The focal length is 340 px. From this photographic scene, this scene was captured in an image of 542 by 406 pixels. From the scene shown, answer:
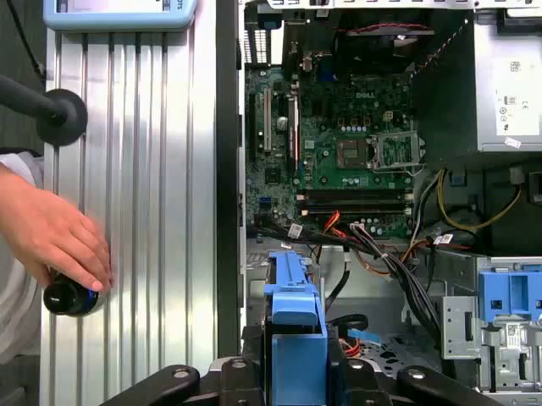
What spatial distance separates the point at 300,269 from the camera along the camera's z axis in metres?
0.177

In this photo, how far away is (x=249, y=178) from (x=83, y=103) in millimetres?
272

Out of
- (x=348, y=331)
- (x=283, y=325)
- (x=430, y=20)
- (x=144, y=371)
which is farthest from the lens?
(x=144, y=371)

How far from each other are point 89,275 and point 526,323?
49.7 centimetres

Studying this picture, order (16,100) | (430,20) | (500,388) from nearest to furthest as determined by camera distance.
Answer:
(500,388)
(430,20)
(16,100)

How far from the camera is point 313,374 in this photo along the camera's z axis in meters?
0.124

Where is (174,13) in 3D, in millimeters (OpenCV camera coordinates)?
(-133, -271, 468)

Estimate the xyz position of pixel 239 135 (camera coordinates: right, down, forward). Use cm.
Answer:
(-2.9, -6.7, 32.0)

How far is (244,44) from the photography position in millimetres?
412

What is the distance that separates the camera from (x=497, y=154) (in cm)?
35.0

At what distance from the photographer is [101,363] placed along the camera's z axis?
48.4 cm

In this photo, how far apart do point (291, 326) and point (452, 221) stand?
15.29 inches

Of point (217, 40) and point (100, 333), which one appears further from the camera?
point (100, 333)

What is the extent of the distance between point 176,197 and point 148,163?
6.5 cm

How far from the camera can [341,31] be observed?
0.354 meters

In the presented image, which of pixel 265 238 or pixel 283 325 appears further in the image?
pixel 265 238

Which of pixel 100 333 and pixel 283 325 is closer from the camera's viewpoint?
pixel 283 325

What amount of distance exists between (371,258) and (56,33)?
1.889ft

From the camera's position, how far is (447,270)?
377 mm

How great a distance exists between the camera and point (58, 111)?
46.7cm

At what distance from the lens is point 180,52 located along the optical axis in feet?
1.634

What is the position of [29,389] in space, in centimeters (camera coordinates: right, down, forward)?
(-101.6, 77.5, 140.7)

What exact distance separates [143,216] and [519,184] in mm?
495
